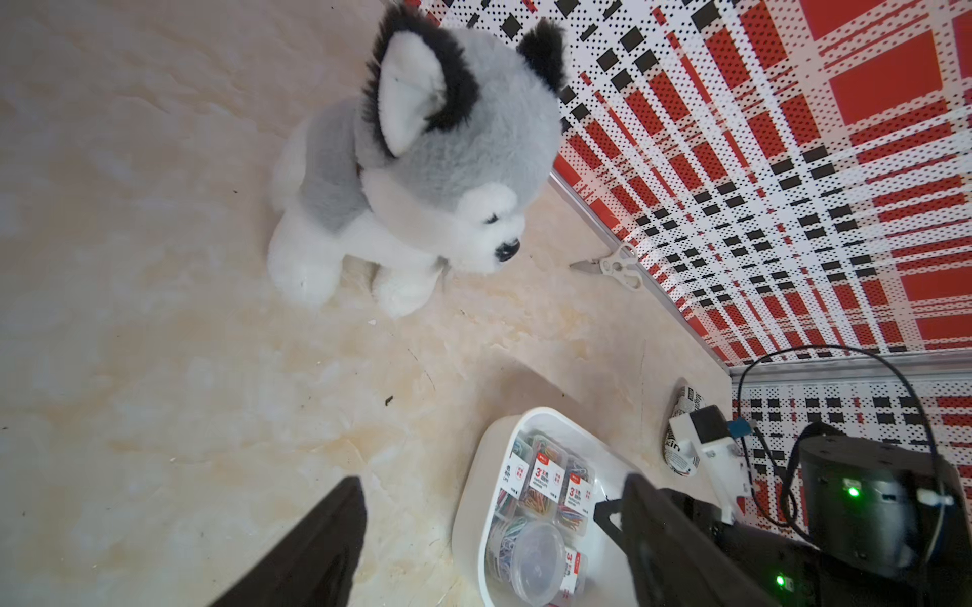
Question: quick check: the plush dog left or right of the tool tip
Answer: Left

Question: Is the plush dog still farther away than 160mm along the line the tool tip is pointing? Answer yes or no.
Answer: No

